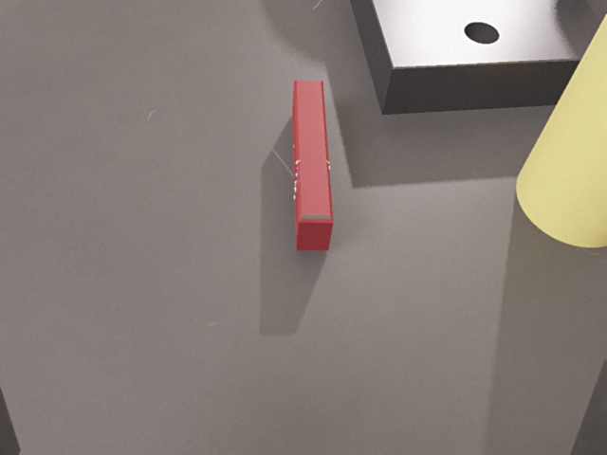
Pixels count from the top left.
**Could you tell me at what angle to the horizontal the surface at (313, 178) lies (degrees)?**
about 0 degrees

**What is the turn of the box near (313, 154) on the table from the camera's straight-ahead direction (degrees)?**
about 7 degrees

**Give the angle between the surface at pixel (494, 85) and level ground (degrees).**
about 90 degrees

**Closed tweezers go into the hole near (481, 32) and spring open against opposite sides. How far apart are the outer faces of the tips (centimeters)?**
about 1.2 cm

